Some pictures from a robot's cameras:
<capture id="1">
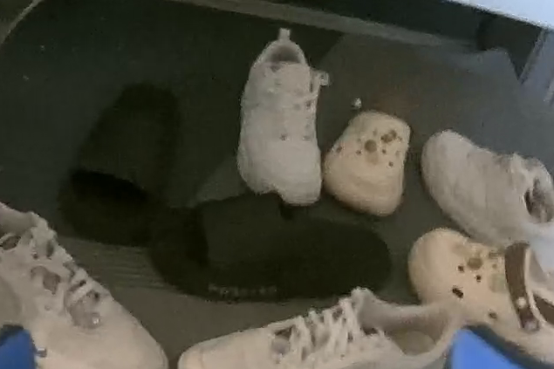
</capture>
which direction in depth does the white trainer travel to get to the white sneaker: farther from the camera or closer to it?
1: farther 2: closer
2
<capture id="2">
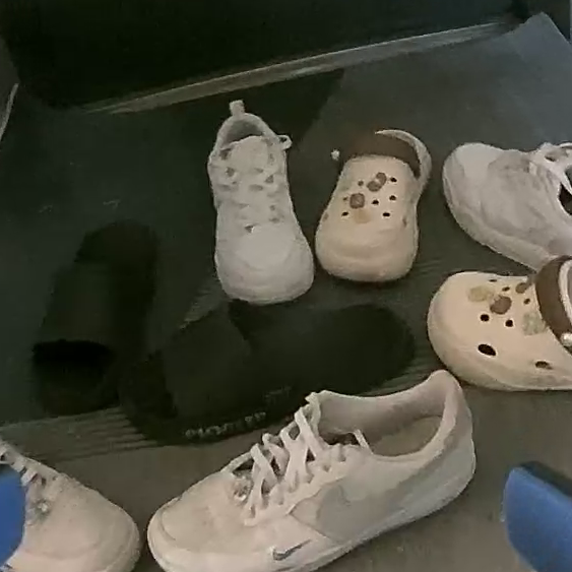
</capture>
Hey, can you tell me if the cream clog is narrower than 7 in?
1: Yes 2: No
1
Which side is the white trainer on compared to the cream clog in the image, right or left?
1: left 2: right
1
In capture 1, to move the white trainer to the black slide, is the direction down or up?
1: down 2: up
1
